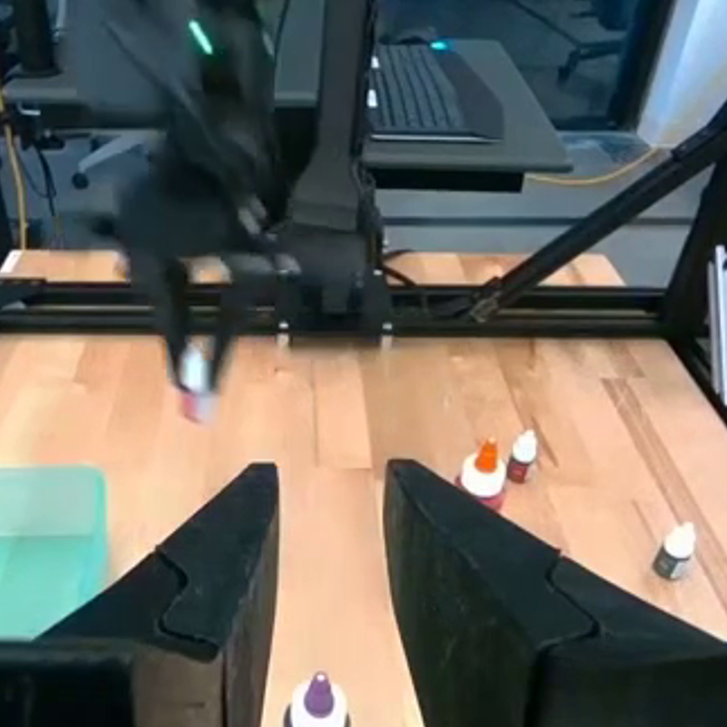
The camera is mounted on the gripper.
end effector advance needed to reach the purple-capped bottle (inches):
6.9
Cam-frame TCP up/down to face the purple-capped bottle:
down
